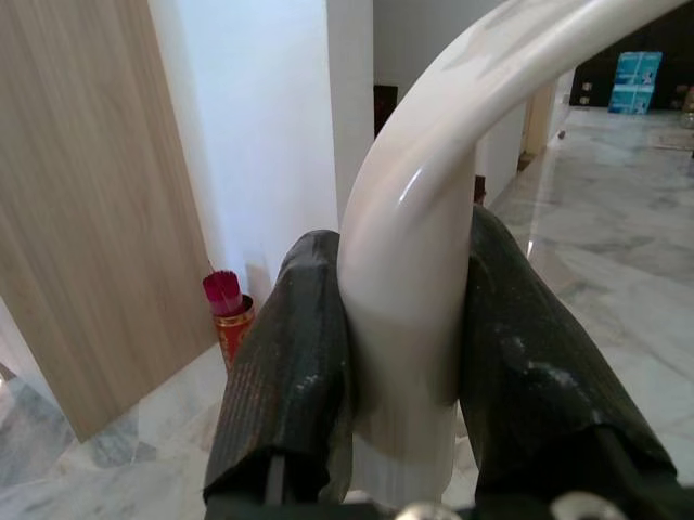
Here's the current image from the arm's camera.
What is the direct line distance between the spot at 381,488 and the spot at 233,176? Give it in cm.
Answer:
About 93.2 cm.
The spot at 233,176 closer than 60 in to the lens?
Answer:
Yes.
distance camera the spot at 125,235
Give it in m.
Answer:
About 0.945 m.
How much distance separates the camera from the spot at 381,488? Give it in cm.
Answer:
About 8.6 cm.
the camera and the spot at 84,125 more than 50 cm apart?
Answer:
Yes.
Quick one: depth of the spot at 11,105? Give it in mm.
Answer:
About 752 mm.
